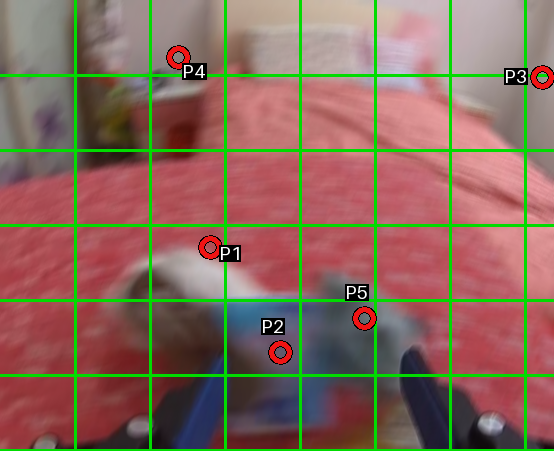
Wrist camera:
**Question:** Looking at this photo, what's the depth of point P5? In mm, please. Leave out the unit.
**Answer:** 174

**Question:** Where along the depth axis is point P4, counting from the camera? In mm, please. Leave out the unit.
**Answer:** 1949

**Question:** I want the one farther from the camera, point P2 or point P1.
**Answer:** point P1

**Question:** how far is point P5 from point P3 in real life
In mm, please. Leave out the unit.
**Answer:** 3169

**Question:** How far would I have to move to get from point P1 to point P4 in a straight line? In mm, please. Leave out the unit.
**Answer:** 2067

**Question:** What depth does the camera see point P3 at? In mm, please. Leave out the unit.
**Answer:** 2090

